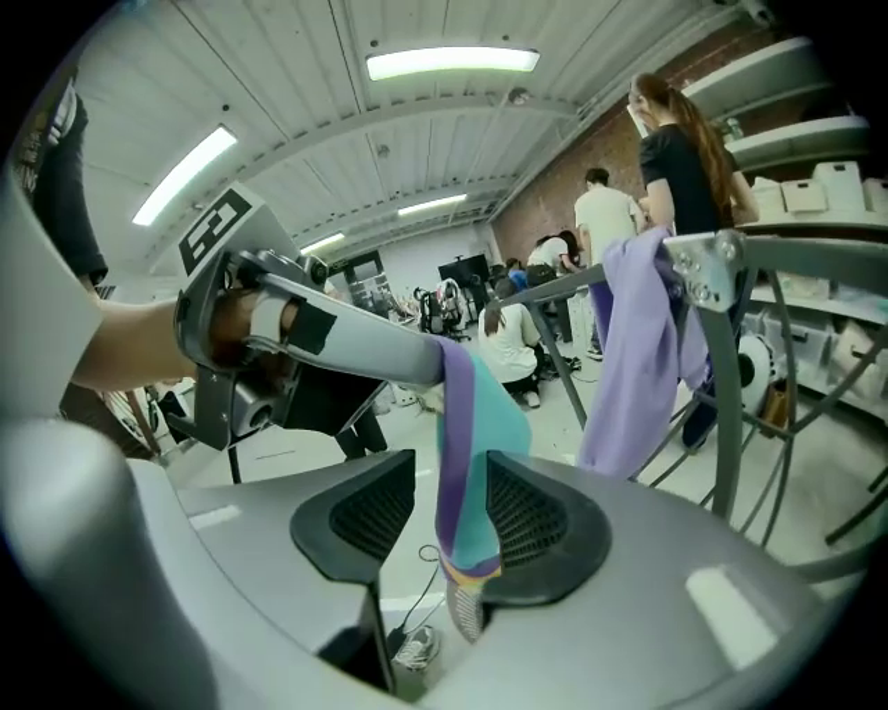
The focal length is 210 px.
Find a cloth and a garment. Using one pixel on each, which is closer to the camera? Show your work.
Cloth: pixel (627, 425), depth: about 16.2 cm
Garment: pixel (507, 351), depth: about 133.0 cm
Depths: 16.2 < 133.0
Answer: cloth
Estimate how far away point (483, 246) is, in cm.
464.5
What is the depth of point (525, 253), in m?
4.001
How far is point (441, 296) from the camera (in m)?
3.839
